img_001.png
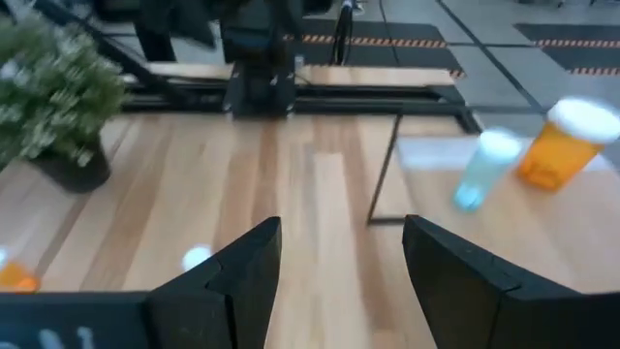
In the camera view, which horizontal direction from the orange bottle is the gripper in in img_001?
Left
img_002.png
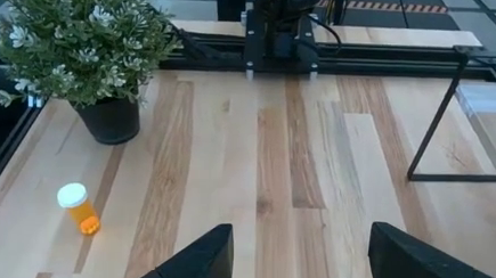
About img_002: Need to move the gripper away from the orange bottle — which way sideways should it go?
Right
